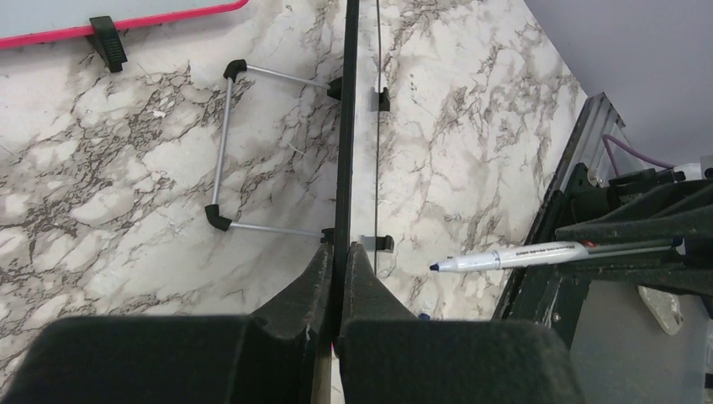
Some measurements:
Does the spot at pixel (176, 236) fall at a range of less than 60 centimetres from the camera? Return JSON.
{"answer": true}
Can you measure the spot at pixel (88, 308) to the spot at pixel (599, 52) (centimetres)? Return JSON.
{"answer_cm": 86.4}
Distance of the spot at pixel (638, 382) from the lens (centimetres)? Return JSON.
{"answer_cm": 57.7}
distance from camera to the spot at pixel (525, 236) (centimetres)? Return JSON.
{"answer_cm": 51.2}
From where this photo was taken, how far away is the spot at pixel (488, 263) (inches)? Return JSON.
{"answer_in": 6.8}
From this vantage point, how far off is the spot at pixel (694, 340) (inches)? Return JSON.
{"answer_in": 28.0}
